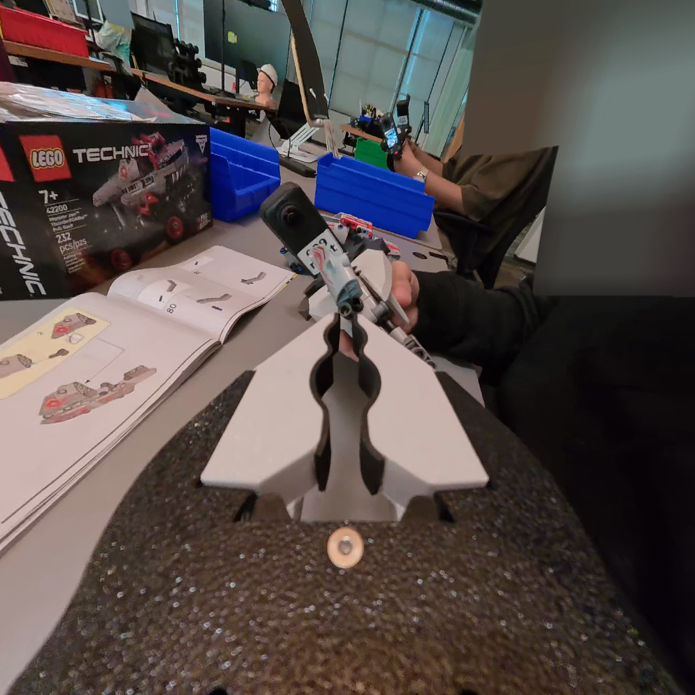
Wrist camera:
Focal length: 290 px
| pixel x=78, y=43 distance from lens | 147 cm |
| the small lego assembly at pixel x=340, y=280 vs pixel x=405, y=218 farther | pixel x=405, y=218 |
| the open instruction booklet at pixel x=124, y=338 depth estimate | 25 cm |
| which nearer pixel x=587, y=408 vs the blue bins at pixel x=372, y=192 | pixel x=587, y=408 |
